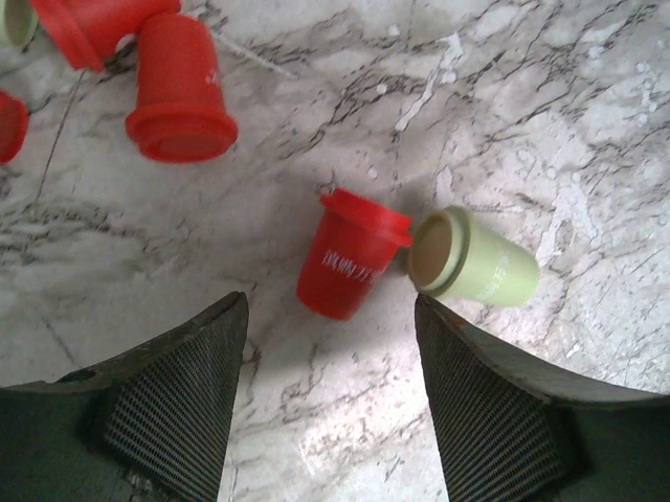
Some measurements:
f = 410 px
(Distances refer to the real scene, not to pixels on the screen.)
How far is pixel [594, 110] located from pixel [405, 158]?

I'd say 87 mm.

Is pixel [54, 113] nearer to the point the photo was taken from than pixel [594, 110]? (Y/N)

Y

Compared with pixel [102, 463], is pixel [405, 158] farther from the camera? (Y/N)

Y

